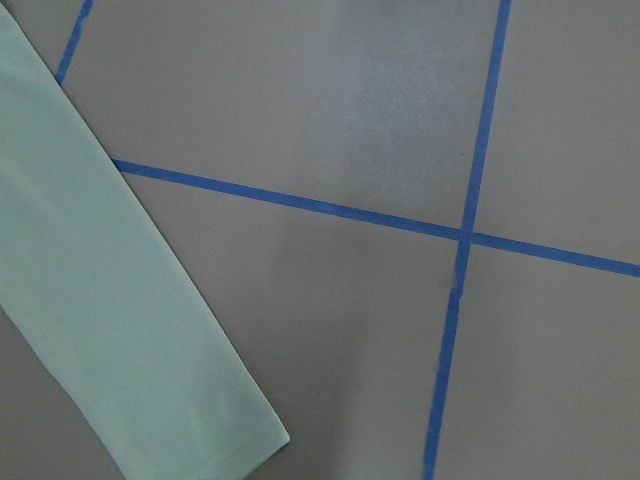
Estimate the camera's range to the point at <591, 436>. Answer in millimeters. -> About 317 mm.
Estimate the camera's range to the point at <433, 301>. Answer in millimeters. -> About 348 mm.
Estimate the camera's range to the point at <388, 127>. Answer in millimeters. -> About 383 mm.
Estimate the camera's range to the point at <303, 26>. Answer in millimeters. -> About 414 mm.
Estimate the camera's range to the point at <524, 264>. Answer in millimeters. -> About 348 mm.
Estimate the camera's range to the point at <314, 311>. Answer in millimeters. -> About 354 mm.
